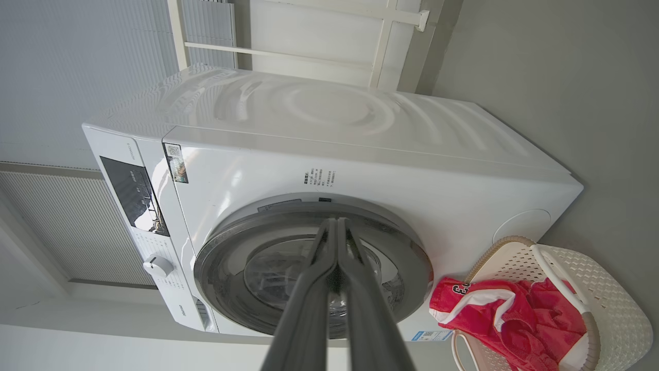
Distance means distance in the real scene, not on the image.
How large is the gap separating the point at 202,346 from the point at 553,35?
2396 millimetres

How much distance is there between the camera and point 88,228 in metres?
1.786

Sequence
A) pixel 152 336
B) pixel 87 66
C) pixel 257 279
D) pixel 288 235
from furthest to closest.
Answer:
pixel 152 336
pixel 87 66
pixel 257 279
pixel 288 235

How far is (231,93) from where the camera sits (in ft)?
1.814

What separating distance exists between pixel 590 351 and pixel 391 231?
286 mm

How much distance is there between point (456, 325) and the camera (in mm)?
541

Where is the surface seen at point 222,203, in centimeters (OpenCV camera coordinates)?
(-18.5, -0.4, 44.8)

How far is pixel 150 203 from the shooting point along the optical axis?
456 millimetres

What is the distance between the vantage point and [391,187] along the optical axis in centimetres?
42.4

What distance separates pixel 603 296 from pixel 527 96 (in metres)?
0.505

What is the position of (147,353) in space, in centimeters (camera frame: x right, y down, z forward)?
(-128.2, 106.2, 176.4)

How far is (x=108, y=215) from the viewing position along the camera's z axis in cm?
170.7

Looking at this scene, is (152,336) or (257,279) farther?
(152,336)

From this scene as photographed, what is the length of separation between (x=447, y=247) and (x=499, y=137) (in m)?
0.266

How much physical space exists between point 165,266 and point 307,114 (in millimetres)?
454

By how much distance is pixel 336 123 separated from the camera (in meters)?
0.501

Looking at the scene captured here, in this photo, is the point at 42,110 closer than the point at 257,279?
No

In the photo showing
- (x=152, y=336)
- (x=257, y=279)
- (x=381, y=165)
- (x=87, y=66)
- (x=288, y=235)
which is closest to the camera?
(x=381, y=165)

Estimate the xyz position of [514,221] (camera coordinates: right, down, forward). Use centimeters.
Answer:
(36.0, 3.0, 47.2)

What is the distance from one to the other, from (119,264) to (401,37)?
256.2 centimetres

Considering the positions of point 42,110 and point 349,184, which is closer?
point 349,184

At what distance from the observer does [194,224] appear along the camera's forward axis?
48.0cm

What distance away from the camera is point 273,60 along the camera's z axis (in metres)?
1.256
